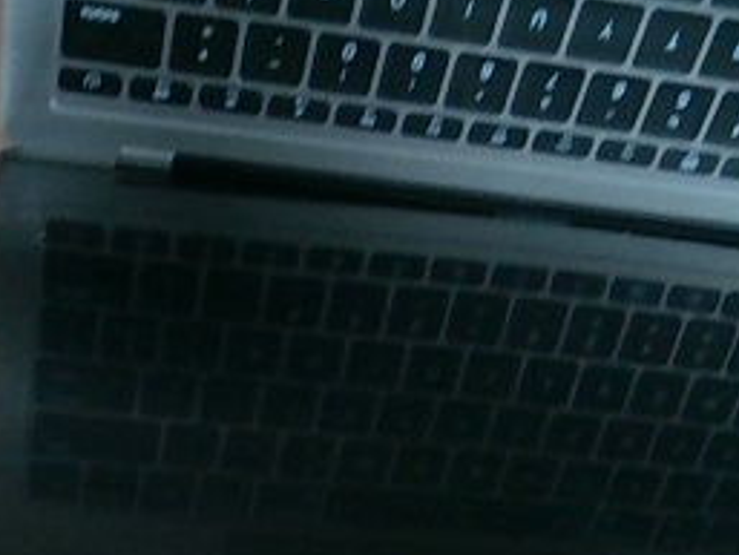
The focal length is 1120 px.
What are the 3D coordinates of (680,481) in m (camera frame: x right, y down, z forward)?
(0.060, 0.040, 0.228)

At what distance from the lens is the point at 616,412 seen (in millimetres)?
249

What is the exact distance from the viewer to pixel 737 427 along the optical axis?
25.4 cm

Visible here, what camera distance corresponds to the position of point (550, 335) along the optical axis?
27.7 centimetres

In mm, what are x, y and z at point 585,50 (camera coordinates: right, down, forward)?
(55, -59, 318)

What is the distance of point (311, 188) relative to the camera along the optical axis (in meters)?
0.33

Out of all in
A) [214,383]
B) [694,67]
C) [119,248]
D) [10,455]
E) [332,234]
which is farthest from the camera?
[694,67]

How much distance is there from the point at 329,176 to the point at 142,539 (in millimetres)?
167

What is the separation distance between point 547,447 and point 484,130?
0.12 m

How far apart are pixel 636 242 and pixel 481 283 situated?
0.07m

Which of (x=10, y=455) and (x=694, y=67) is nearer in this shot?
(x=10, y=455)

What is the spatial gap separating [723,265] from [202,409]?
18.5 centimetres

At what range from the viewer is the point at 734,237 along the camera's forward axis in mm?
356

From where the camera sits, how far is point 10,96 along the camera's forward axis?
294mm

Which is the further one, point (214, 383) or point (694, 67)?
point (694, 67)

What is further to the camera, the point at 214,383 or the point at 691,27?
the point at 691,27

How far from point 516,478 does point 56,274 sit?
0.11m

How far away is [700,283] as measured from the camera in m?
0.33

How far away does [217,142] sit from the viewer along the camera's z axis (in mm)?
311

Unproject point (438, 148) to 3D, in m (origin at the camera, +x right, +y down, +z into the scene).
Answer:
(0.018, -0.035, 0.325)

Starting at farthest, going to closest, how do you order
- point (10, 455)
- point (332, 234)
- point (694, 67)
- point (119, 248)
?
1. point (694, 67)
2. point (332, 234)
3. point (119, 248)
4. point (10, 455)

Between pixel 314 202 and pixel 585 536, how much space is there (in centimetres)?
14.4

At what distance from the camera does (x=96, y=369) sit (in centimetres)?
21.8
